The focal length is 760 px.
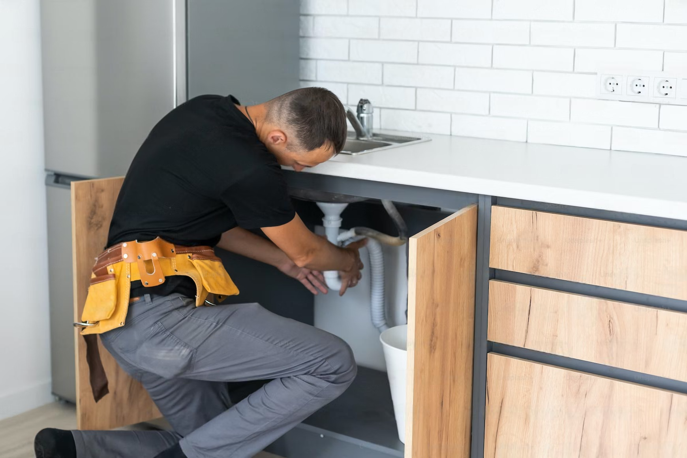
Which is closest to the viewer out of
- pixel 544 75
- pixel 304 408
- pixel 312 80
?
pixel 304 408

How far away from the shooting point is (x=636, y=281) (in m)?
1.58

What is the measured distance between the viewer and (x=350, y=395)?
2.54 metres

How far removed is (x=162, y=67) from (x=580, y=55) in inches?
48.2

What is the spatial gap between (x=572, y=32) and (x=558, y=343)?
3.29 ft

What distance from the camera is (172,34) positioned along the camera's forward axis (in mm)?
2178

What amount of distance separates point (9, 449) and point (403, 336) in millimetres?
1267

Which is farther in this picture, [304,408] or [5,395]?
[5,395]

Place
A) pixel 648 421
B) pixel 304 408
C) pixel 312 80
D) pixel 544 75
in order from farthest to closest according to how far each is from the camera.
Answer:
pixel 312 80, pixel 544 75, pixel 304 408, pixel 648 421

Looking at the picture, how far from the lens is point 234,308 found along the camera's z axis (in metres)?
1.92

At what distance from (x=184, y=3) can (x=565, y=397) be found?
1.47 m

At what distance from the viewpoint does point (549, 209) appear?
1.68 meters

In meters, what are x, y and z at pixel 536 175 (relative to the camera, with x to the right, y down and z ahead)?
(0.45, -0.13, 1.78)

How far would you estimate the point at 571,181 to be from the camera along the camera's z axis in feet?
5.63

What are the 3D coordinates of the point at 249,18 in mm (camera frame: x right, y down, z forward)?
(-305, -683, 2463)

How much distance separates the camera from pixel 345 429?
2.29m

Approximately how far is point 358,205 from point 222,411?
81cm

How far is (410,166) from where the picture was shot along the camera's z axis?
188 cm

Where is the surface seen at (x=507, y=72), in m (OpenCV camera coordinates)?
(0.51, -0.49, 2.37)

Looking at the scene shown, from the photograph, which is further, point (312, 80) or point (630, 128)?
point (312, 80)

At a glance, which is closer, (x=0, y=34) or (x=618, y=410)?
(x=618, y=410)

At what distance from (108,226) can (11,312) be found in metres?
0.67

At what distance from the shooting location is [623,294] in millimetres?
1628
